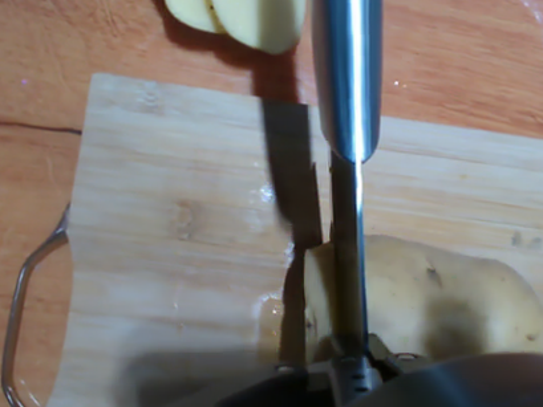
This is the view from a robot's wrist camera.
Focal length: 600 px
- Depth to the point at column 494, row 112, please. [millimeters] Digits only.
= 321
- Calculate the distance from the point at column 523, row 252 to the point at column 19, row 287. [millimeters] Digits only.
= 243
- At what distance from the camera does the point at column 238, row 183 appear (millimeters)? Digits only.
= 283
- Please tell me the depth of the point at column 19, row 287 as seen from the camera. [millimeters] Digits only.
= 281
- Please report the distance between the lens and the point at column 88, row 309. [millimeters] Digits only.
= 269
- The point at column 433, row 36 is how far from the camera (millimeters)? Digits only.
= 322
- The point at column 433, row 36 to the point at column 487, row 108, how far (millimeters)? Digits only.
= 47
